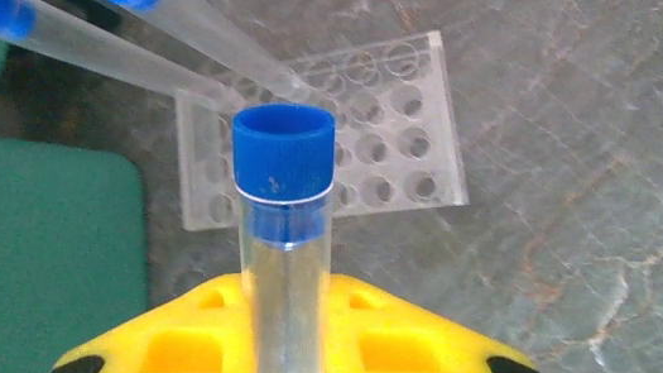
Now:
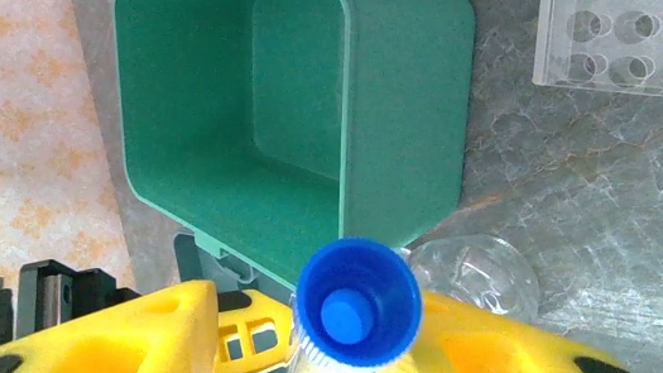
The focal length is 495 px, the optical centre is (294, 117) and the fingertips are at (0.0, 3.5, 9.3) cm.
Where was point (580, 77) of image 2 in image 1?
[222, 216]
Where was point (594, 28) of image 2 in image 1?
[225, 169]
